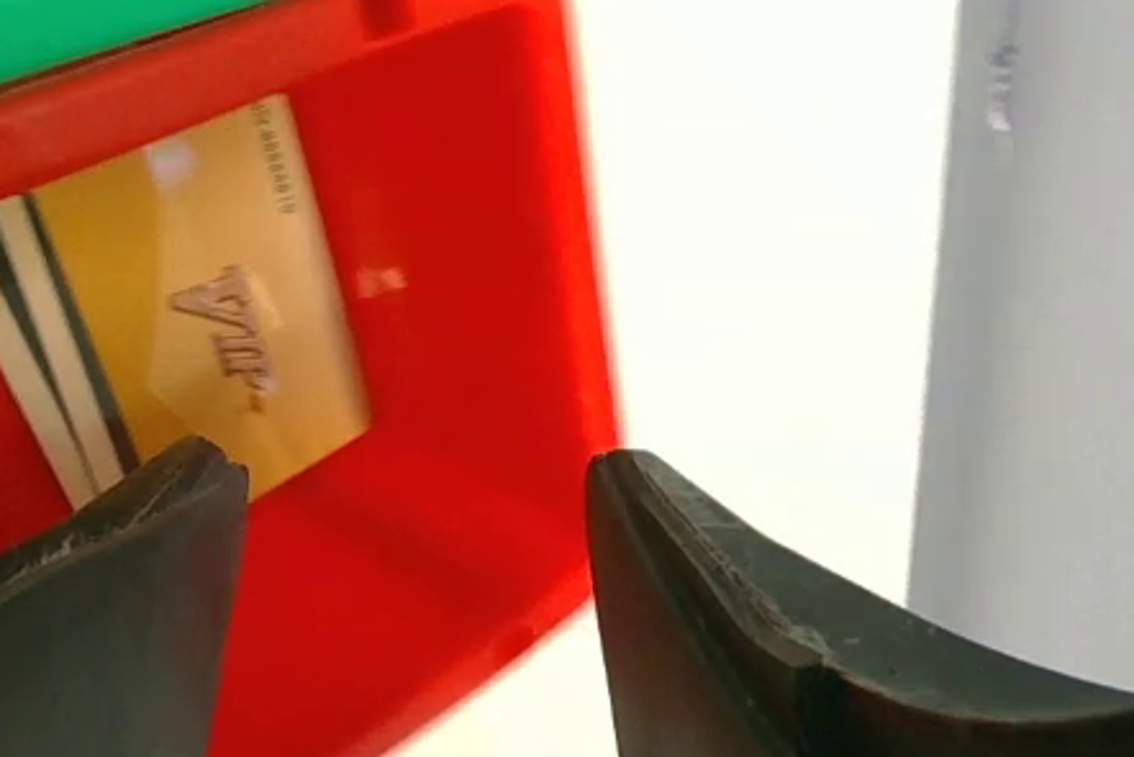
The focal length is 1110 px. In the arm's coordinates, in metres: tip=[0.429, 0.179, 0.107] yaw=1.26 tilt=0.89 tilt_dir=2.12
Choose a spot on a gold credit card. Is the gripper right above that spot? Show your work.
Gold credit card: at (147, 286)
Where the gripper would land: (141, 344)
Offset right in the picture ≈ 0.001 m
Offset up in the picture ≈ 0.012 m
Picture right, in the arm's axes = (cos(yaw), sin(yaw)) = (cos(1.26), sin(1.26)) = (0.306, 0.952)
Picture up, in the arm's axes = (-sin(yaw), cos(yaw)) = (-0.952, 0.306)
Move = offset right * picture right + offset up * picture up = 0.001 * (0.306, 0.952) + 0.012 * (-0.952, 0.306) = (-0.011, 0.005) m
Goal = tip + move = (0.429, 0.179) + (-0.011, 0.005) = (0.418, 0.184) m
Distance to move = sqrt((-0.011)^2 + 0.005^2) = 0.012 m
Lined up (within 0.02 m)? 0.012 < 0.02, so yes
